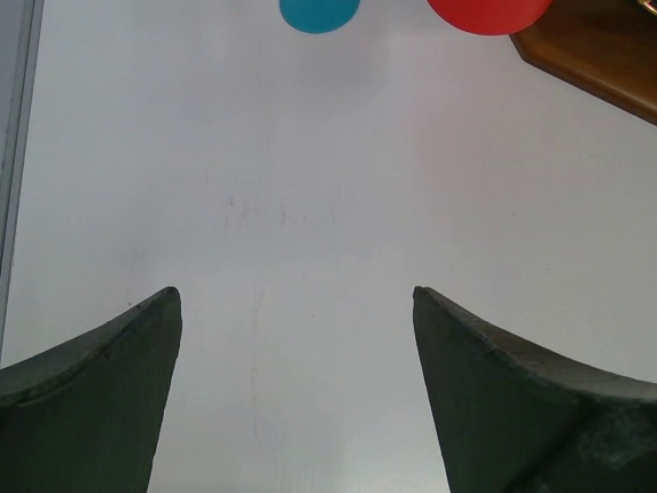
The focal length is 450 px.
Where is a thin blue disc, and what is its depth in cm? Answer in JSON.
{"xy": [311, 10], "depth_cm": 40.8}
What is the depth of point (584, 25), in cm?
35.7
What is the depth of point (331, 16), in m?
0.40
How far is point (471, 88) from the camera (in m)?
0.37
